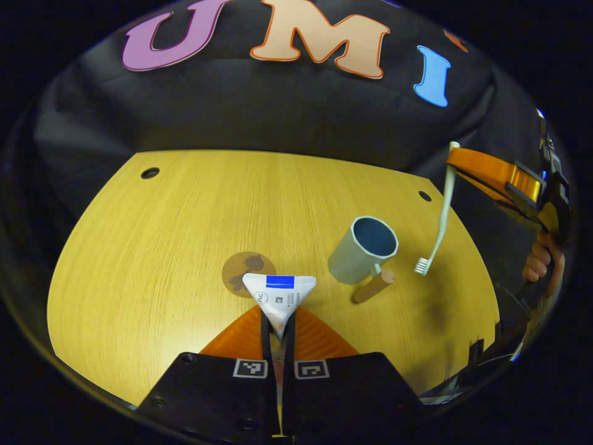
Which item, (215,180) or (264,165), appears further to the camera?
(264,165)

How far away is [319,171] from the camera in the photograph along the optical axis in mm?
523

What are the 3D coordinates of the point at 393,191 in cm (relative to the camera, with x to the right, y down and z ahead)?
(28.8, -10.6, 53.3)

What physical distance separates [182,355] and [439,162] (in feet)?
2.894

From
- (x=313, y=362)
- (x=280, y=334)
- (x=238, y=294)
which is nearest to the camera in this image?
(x=313, y=362)

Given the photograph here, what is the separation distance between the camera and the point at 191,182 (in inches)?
15.74

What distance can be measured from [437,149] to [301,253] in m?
0.661

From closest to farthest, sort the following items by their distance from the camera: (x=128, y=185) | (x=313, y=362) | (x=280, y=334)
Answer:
(x=313, y=362) < (x=280, y=334) < (x=128, y=185)

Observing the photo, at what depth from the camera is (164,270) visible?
0.253m

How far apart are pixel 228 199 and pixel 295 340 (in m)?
0.347

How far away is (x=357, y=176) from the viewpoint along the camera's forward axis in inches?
21.61

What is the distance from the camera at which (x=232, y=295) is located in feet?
0.839

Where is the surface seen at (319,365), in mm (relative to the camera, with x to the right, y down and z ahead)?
(12, 71, 65)

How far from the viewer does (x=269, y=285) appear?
0.129 metres

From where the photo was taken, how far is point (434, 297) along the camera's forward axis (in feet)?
0.997

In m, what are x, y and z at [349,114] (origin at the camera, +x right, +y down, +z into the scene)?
(0.151, -0.334, 0.453)

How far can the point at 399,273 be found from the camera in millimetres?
334

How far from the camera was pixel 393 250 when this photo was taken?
0.244m

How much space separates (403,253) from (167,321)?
0.451 m

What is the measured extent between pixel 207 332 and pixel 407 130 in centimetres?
74.5

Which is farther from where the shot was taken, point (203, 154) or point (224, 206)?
point (203, 154)

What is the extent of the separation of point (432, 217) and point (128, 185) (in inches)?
32.96

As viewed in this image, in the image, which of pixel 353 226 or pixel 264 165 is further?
pixel 264 165
